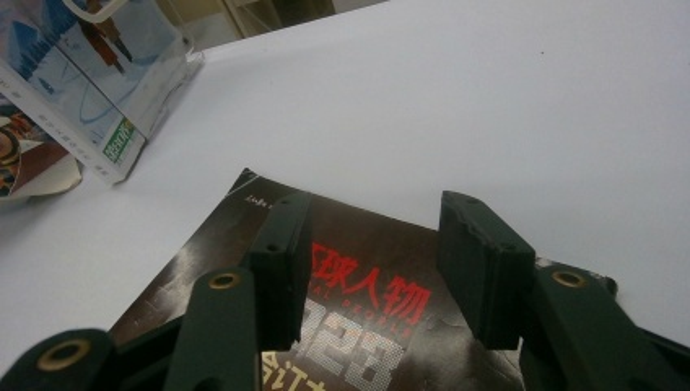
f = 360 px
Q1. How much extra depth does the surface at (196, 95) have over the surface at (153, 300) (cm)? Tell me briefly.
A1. Something like 16.0 cm.

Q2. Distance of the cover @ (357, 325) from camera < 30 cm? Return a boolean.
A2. true

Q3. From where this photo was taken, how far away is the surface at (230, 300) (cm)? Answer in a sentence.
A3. The surface at (230, 300) sits about 6.4 cm away.

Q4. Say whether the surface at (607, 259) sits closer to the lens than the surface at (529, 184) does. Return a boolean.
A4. true

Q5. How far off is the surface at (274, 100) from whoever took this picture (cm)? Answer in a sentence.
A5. It's 30.4 cm away.

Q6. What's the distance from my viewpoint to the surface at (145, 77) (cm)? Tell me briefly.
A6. Estimated at 33.4 cm.

